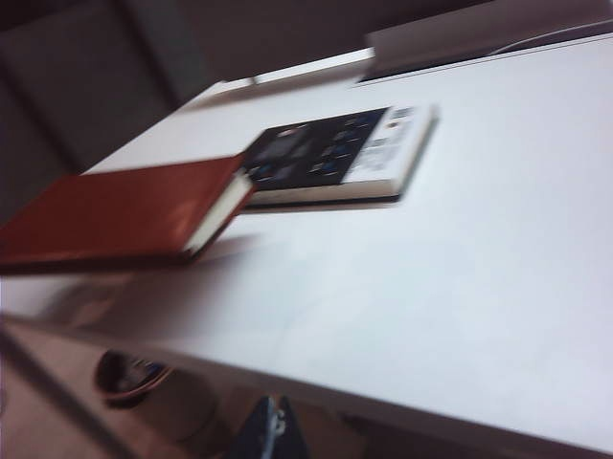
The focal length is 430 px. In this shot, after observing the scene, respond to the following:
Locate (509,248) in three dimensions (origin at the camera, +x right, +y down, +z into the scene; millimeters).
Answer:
(135, 14, 300)

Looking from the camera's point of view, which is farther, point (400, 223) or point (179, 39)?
point (179, 39)

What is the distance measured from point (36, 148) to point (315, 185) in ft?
9.884

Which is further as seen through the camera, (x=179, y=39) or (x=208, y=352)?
(x=179, y=39)

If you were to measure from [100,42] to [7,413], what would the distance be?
100.28 inches

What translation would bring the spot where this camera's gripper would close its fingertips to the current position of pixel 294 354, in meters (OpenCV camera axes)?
(-0.003, 0.046, 0.192)

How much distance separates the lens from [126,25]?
3.251 metres

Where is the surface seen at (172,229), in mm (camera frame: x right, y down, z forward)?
(-103, 1, 323)

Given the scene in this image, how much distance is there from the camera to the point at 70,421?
783 mm

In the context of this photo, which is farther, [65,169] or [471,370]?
[65,169]

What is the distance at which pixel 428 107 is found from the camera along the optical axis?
491 millimetres

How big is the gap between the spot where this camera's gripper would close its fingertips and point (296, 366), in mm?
191

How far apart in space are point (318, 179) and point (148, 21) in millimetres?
3568

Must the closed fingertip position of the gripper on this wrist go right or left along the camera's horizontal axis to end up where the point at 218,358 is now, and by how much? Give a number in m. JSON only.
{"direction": "left", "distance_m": 0.057}

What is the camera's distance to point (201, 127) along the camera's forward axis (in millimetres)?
846

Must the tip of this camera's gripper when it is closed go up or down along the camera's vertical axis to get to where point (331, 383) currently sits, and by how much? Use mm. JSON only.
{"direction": "down", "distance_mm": 55}

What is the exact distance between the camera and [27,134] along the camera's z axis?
9.067 feet

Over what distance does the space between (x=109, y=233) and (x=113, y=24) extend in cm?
344.1

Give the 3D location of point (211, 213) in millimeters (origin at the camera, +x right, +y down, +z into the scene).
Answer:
(-81, -12, 351)

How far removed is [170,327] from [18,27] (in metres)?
3.175

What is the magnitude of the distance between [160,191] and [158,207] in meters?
0.027

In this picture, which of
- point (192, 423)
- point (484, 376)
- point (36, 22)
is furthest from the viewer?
point (36, 22)

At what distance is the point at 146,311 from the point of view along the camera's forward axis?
0.391 m

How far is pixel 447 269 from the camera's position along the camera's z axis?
0.304 meters

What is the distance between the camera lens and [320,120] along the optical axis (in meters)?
0.573

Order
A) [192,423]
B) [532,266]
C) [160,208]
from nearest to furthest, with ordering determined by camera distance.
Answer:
[532,266], [160,208], [192,423]

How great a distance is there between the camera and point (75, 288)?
47.3 cm
